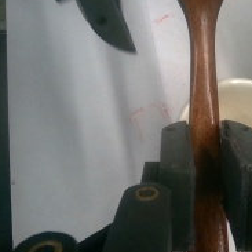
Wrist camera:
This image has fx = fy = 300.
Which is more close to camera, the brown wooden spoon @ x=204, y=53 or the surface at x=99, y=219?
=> brown wooden spoon @ x=204, y=53
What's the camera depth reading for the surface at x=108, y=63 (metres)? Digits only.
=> 0.227
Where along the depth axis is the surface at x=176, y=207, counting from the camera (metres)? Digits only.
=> 0.072
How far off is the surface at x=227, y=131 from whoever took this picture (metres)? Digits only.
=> 0.088
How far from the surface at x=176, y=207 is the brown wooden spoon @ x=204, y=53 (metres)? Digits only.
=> 0.051
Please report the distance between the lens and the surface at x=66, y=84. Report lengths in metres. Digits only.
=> 0.225
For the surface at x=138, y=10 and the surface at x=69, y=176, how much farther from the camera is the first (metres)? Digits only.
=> 0.035
